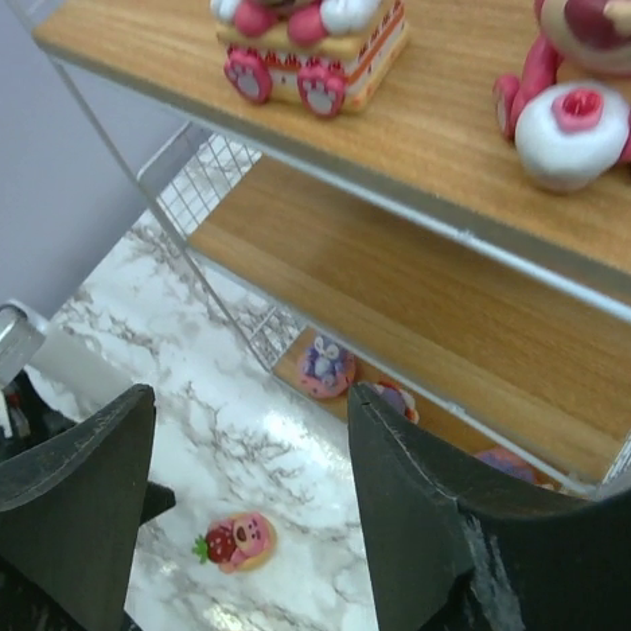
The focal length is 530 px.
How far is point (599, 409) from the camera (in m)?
0.252
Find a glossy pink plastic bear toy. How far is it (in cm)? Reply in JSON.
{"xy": [615, 39], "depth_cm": 9.8}
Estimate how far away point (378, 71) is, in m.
0.158
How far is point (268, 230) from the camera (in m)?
0.365
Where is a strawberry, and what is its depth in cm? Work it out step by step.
Location: (215, 548)
Edges: (195, 544), (236, 544)
Span in the image = 236 − 195 = 41 px
True span ≈ 3.7 cm
Distance from the camera = focal length × true span ÷ span in the image = 530 × 3.7 ÷ 41 = 47.8 cm
